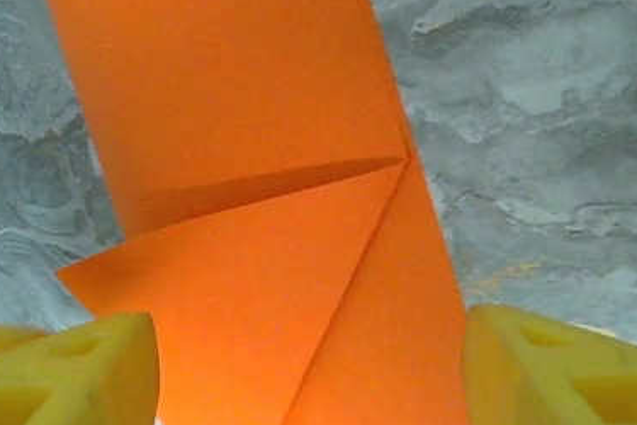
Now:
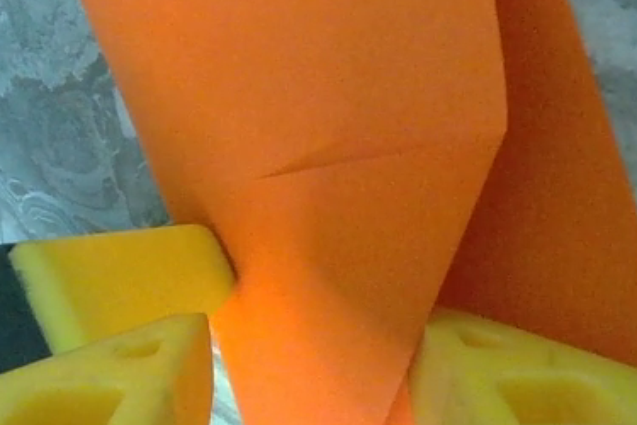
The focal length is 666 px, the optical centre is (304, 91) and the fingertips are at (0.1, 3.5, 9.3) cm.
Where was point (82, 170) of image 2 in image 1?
[55, 205]
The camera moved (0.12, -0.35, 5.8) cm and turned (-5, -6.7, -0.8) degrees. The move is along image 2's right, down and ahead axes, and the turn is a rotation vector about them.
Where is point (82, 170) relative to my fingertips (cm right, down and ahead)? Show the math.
In image 1: (55, 205)
Lens distortion: small
Corrected for the turn = (55, 205) rotated by (5, 6.7, 0.8) degrees = (141, 140)
Shift in x = 141 - 82 = 59 px
Pixels from centre = 141 - 304 = -163 px
Depth = (focal length * move right - pixels from centre * move ahead) / shift = (666 * 0.12 - (-163) * 5.8) / 59 = (79.92 - (-945.4)) / 59 = 1025.32 / 59 = 17.4 cm
Right of the camera = (x - centre x) * depth / focal length = (82 - 304) * 17.4 / 666 = -5.8 cm
Down from the camera = (y - centre y) * depth / focal length = (170 - 91) * 17.4 / 666 = 2.1 cm
Offset = (right, down, depth) - fingertips = (-5.8, 2.1, 17.4) - (0.1, 3.5, 9.3) = (-5.9, -1.4, 8.1) cm
Between the fingers? no
